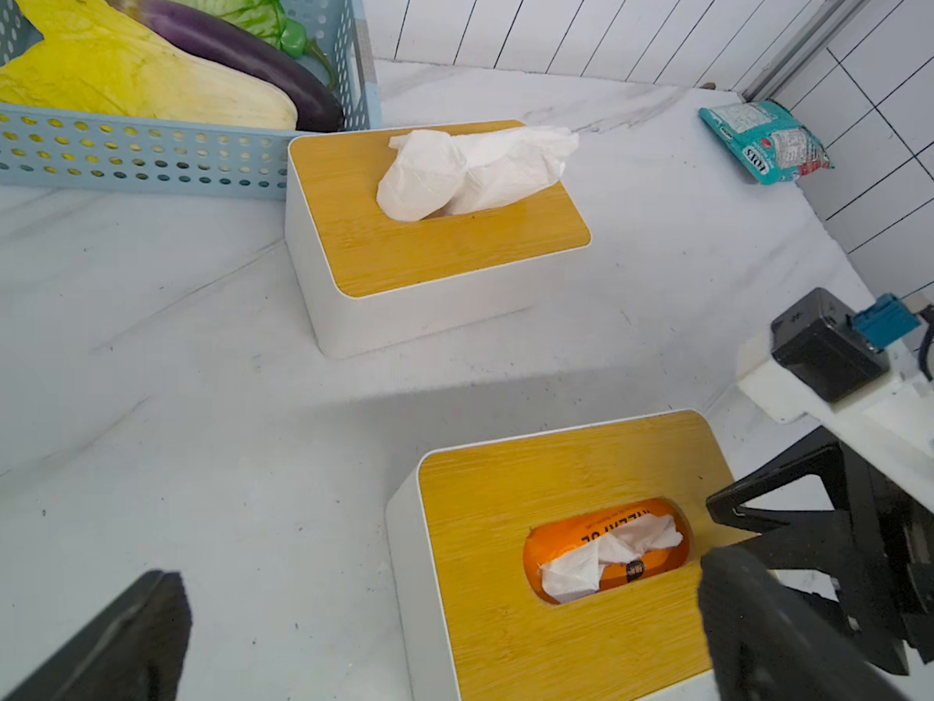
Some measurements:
### How far is the white tissue sheet near (463,174) from the wooden lid near (380,253)? Round it.
Somewhere around 3 inches.

### How long is the white tissue sheet near (463,174) please? Round it.
It's 5 inches long.

